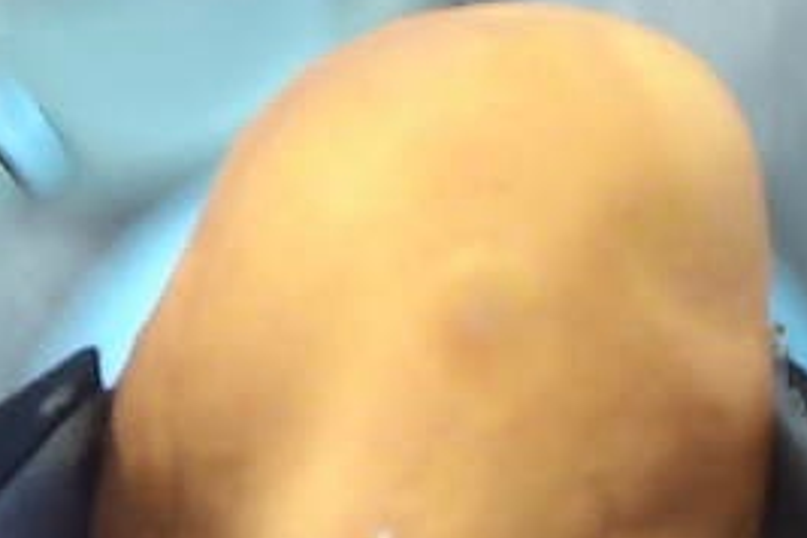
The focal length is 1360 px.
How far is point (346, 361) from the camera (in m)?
0.098
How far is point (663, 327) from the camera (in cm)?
10.5
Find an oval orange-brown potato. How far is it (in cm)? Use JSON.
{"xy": [439, 445], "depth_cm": 9.4}
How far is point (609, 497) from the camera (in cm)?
9.8
